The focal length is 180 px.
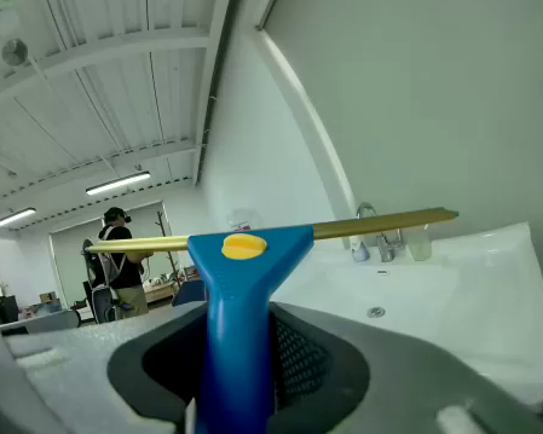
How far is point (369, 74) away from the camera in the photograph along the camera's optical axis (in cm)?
67.8

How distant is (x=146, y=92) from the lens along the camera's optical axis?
1489mm

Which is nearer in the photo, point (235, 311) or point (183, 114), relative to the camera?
point (235, 311)

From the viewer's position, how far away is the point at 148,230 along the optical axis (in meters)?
3.904

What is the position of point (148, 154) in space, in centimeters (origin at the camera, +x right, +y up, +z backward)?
(-195.1, 102.5, -243.6)

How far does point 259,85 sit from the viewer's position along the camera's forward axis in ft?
3.747

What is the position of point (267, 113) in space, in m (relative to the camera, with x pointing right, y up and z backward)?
(-0.010, 0.725, -1.177)

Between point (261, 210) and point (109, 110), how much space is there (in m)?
2.098

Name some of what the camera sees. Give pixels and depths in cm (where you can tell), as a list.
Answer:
- blade (367, 227)
- blue handle (227, 368): 6.3 cm

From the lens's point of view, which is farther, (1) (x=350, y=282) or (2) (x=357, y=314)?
(1) (x=350, y=282)

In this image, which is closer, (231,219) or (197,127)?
(231,219)

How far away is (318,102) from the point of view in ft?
3.230

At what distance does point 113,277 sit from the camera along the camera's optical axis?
3.922ft

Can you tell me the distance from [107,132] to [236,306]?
2874 millimetres

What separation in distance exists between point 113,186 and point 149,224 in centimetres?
179.6

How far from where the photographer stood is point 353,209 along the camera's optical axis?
1021 mm

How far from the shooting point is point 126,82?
1234mm

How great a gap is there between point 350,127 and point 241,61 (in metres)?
1.071
